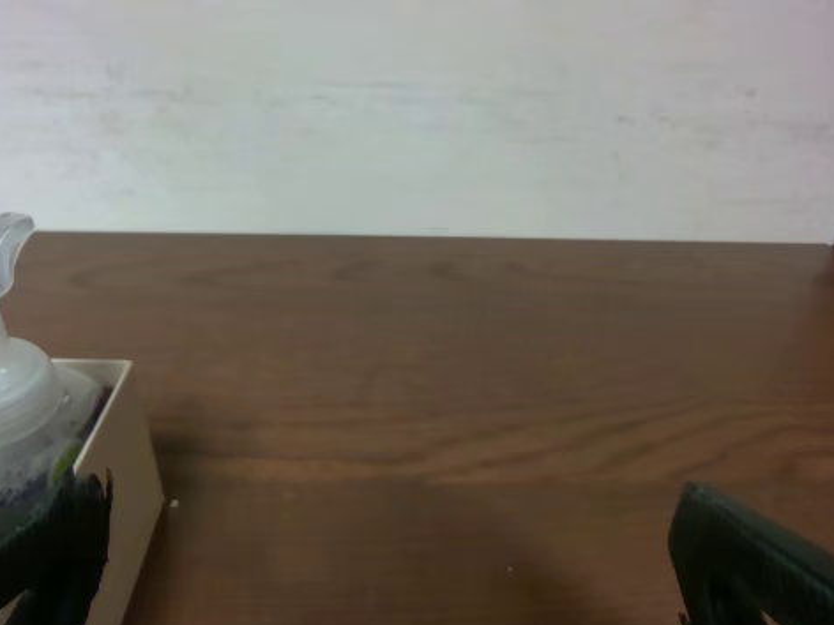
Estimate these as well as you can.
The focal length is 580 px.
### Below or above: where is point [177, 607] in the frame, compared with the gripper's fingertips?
below

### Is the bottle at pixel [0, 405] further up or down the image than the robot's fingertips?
up

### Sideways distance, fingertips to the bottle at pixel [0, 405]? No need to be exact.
left 5 in

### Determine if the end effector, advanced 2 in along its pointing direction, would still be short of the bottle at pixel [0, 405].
yes

